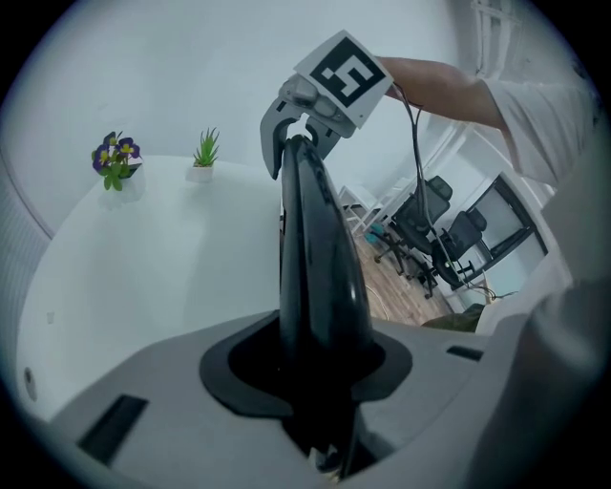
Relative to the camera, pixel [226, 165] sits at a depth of 383 millimetres.
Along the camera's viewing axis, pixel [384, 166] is 1589 millimetres out.
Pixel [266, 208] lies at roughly 324 millimetres from the camera.
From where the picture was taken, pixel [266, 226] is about 291 millimetres away.
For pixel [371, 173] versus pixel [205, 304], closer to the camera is pixel [205, 304].
